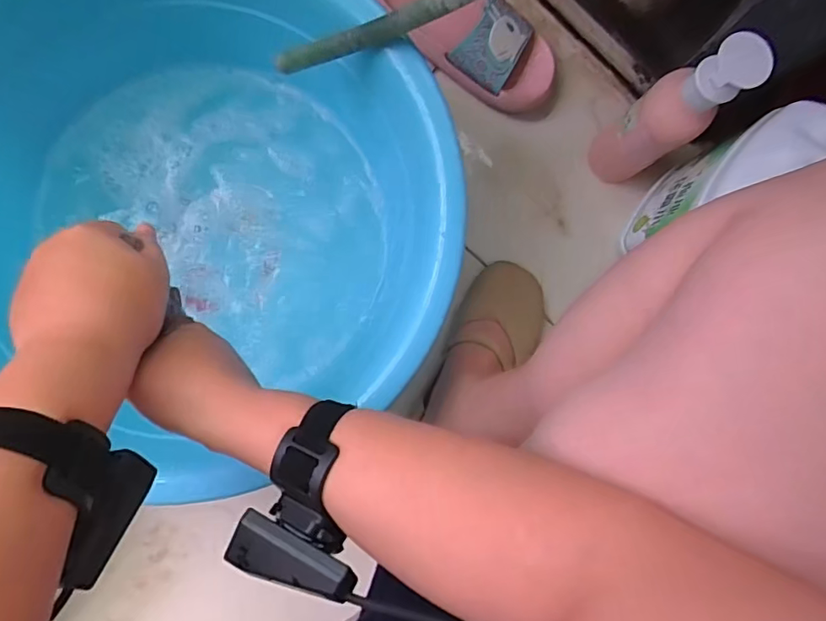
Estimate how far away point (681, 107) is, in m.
0.49
